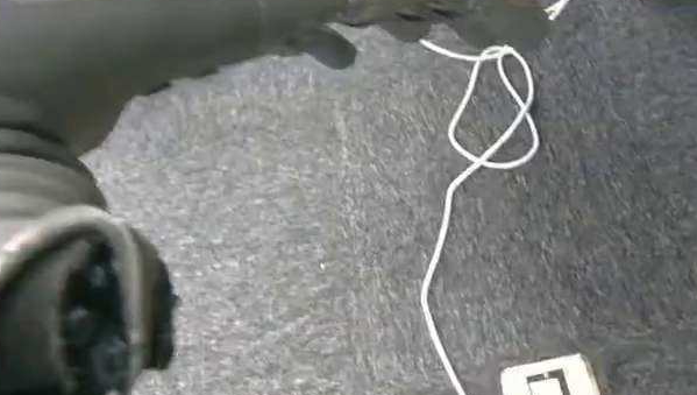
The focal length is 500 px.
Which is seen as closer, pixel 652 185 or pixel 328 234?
pixel 652 185

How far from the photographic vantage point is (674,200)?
0.600 m

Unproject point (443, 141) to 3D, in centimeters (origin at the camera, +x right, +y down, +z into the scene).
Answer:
(14.8, -8.5, 75.6)

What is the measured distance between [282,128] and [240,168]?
9.6 centimetres

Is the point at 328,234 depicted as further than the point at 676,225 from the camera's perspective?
Yes

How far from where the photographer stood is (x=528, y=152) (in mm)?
699

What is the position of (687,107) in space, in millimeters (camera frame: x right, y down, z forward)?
(474, -127, 645)

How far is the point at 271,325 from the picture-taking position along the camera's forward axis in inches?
28.66

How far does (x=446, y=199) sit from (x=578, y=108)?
0.238 meters

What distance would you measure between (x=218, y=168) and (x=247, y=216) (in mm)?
114

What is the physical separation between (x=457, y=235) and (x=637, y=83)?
349 millimetres

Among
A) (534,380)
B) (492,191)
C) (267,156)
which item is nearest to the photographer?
(534,380)

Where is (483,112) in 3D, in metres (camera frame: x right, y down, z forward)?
(0.209, -0.131, 0.752)

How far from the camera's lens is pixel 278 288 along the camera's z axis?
749 mm

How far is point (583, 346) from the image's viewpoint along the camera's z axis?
569 millimetres

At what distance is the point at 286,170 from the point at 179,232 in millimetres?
203

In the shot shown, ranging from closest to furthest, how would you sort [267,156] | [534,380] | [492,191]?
[534,380] < [492,191] < [267,156]

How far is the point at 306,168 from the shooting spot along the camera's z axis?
82.0 centimetres

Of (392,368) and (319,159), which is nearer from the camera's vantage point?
(392,368)

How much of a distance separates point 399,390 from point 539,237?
27.2 cm

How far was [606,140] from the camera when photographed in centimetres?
66.6

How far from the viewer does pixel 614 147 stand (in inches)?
25.89

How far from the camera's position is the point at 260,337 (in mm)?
727
